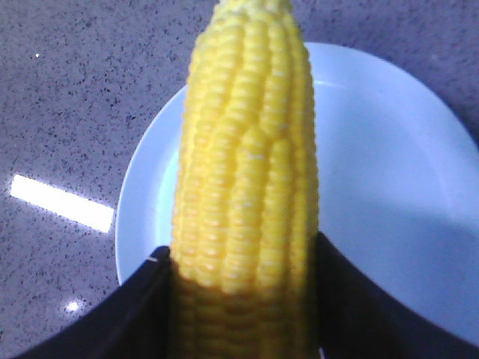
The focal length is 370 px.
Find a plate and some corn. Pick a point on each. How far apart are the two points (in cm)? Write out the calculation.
Plate: pixel (398, 157), depth ≈ 16.7 cm
Corn: pixel (245, 216), depth ≈ 8.6 cm
Difference in the image plane ≈ 7.3 cm
Depth difference = 16.7 - 8.6 = 8.1 cm
Distance = √(difference in the image plane² + depth difference²) = √(7.3² + 8.1²) = 10.9 cm
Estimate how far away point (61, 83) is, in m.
0.283
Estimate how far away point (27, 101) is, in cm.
29.6
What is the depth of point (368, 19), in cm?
19.5
